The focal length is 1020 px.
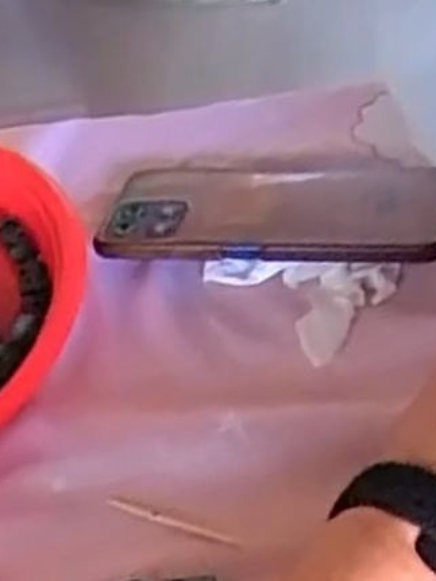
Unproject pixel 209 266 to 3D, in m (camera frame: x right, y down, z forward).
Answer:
(-0.004, -0.011, 0.475)

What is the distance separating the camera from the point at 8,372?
1.368 feet

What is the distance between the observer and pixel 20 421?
16.29 inches

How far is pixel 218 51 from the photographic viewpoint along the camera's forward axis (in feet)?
5.746

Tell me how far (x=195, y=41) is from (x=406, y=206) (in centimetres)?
132.7

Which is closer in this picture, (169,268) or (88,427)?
(88,427)

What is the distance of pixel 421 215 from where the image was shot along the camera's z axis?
461mm

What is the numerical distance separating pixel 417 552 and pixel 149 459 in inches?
5.68

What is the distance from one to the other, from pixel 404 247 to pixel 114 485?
163 mm

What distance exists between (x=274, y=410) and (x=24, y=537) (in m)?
0.110

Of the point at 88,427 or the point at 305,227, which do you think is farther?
the point at 305,227

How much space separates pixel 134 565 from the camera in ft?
1.209

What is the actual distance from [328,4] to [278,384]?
1.415 m

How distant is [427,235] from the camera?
447mm

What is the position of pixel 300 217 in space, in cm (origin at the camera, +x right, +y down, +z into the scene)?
(3.8, -3.4, 47.6)

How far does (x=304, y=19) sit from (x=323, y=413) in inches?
56.76

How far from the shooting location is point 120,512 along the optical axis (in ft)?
1.270

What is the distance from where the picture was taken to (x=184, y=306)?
0.472 meters

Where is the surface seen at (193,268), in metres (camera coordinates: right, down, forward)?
(-0.011, -0.010, 0.481)

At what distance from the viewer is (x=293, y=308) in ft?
1.516
